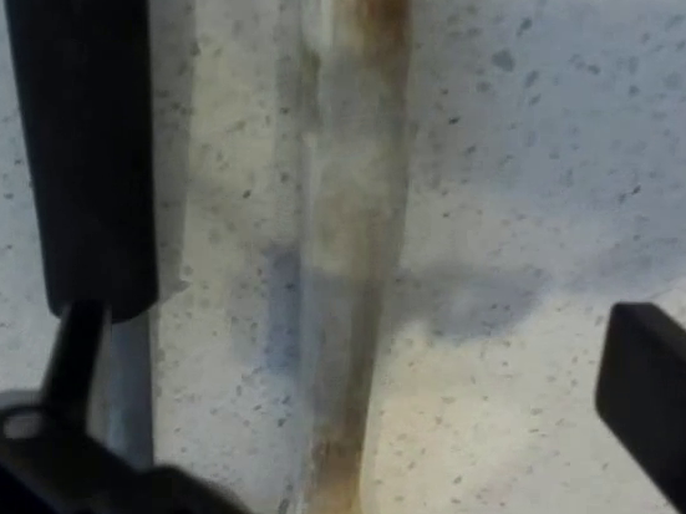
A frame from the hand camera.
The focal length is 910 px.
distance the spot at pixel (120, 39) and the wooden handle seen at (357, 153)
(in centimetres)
6.1
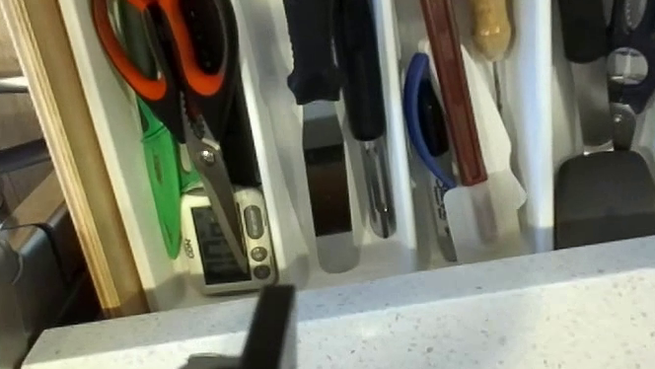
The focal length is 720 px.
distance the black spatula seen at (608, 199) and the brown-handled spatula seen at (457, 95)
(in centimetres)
13.2
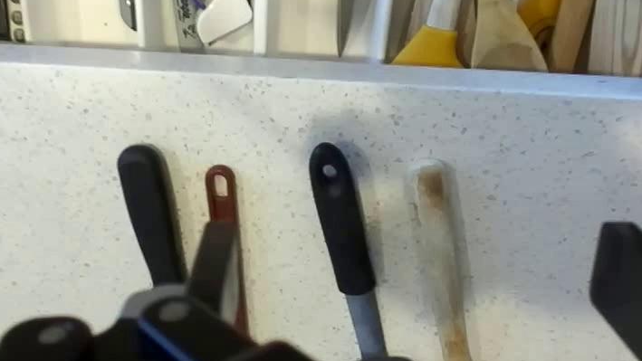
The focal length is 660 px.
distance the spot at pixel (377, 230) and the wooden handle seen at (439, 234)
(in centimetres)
4.3
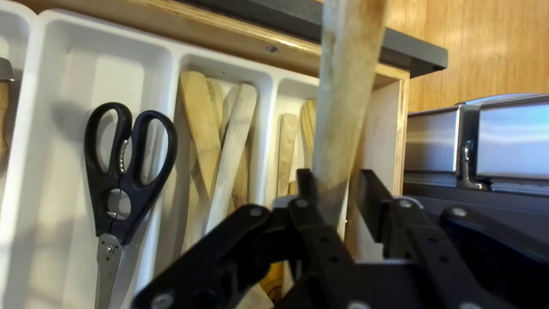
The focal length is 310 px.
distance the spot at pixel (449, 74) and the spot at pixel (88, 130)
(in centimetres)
174.1
